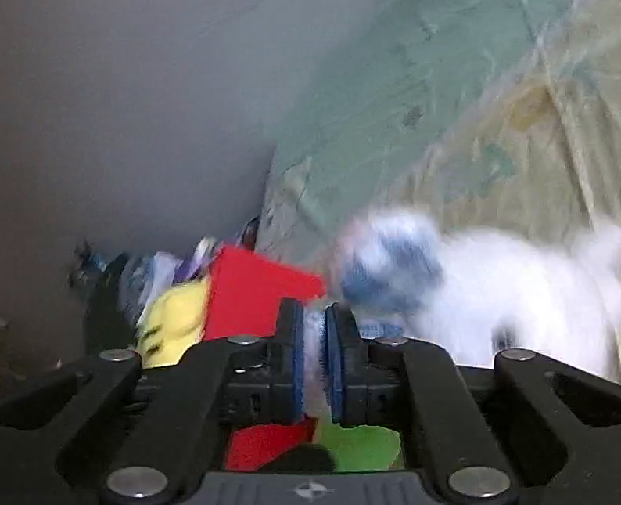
What's the distance to pixel x=74, y=301 from the camera position?
A) 1.53 m
B) 3.02 m
A) 1.53 m
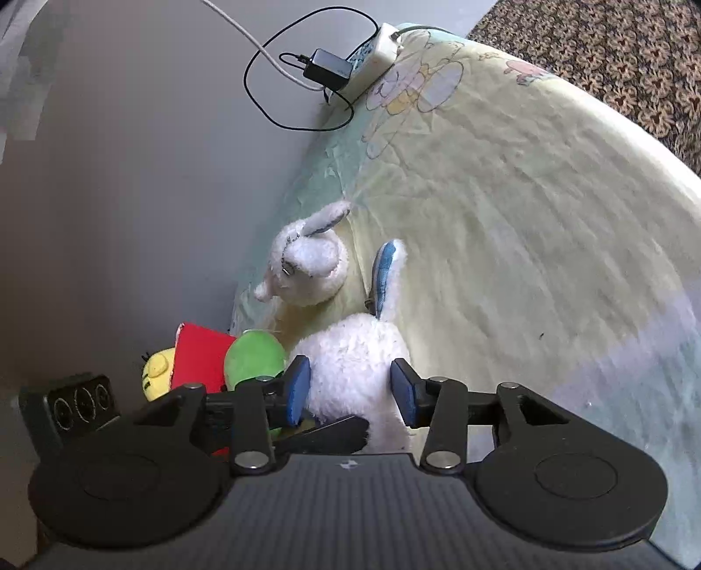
What's the distance to pixel x=467, y=356 from the camera position?
A) 0.07 m
B) 0.22 m
C) 0.15 m
D) 0.10 m
C) 0.15 m
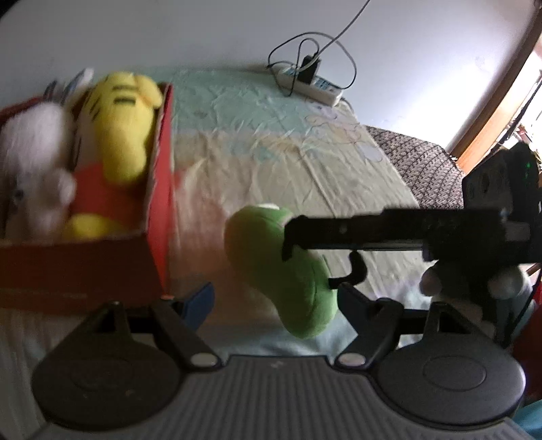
What's the distance to pixel x=451, y=201 from the camera position?
A) 0.18 m
B) 0.73 m
C) 0.36 m
D) 1.48 m
B) 0.73 m
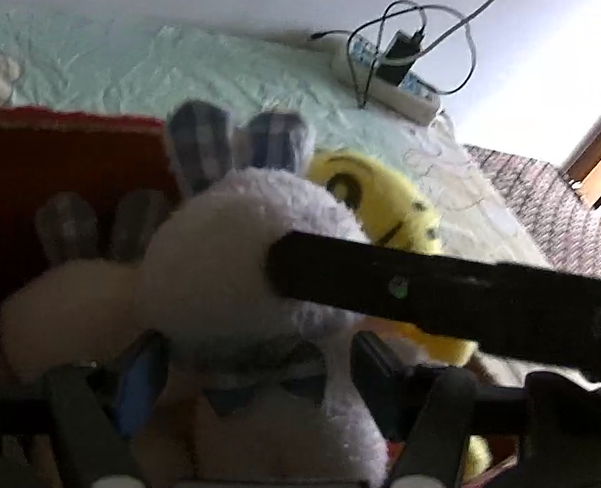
What's the distance to pixel x=543, y=144 from the camera position?
A) 1.23 m
B) 2.10 m
A) 1.23 m
